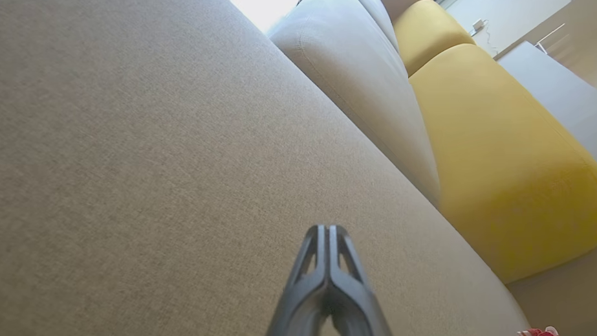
> How far back from the lens is the spot at pixel (540, 75), in inches?
54.7
> Report the depth value at the spot at pixel (521, 15). (in inches)
71.9
> is the camera less than 30 inches away from the spot at pixel (504, 51)
Nope.
> Nearer to camera: the spot at pixel (42, 212), or the spot at pixel (160, 33)?
spot at pixel (42, 212)
> I'd like the distance from the camera to the spot at pixel (223, 208). (in inches)
8.3
> Say the depth of the spot at pixel (434, 271). (in inches)
14.5
> Estimate, in the real 3D scene, the distance from the spot at pixel (42, 212) to the spot at pixel (160, 33). (in inches)
7.1
> What is the true 3D distance from the spot at pixel (540, 75) to the spot at pixel (223, 208), in inches?
67.4
